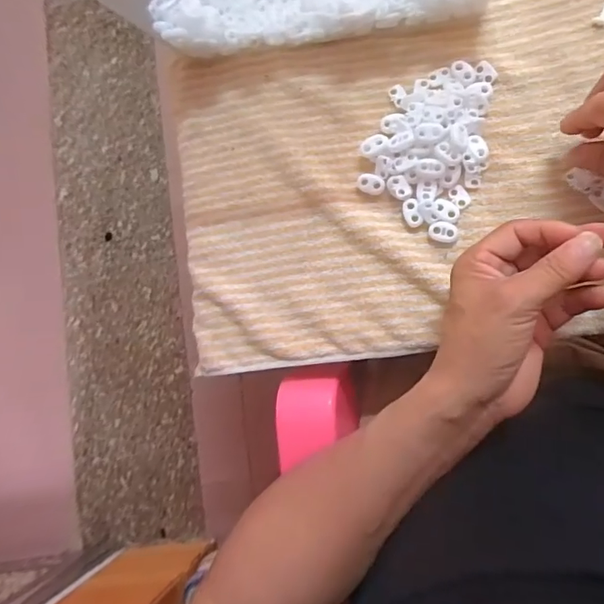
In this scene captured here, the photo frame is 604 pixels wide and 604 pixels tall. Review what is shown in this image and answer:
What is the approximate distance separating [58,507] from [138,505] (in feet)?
1.331

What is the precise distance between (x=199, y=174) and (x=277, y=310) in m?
0.133

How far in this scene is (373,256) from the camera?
0.366 metres

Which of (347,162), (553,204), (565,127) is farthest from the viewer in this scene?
(347,162)

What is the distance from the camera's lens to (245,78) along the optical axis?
15.83 inches

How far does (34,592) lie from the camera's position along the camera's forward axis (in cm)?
81.2

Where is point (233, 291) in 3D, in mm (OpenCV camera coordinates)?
(-53, -10, 397)

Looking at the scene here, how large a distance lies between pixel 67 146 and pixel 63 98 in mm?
113

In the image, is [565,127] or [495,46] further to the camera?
[495,46]

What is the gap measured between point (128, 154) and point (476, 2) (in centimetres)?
87.7

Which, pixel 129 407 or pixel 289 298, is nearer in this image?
pixel 289 298

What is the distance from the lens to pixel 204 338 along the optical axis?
1.322 feet

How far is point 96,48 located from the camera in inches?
41.88

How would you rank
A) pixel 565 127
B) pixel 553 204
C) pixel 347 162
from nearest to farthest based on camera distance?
pixel 565 127 < pixel 553 204 < pixel 347 162

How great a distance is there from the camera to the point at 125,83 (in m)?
1.045

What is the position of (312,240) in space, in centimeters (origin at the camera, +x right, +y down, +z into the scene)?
(1.0, -5.0, 38.5)

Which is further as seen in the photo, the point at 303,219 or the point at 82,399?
the point at 82,399

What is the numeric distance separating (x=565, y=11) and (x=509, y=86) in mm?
74

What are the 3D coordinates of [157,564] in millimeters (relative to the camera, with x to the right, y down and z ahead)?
(-236, 438, 913)

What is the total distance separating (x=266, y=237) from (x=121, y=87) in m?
0.848

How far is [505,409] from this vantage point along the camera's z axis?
0.286m

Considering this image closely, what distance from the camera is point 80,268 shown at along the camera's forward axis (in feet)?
3.374

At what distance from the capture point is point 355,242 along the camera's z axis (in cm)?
37.0
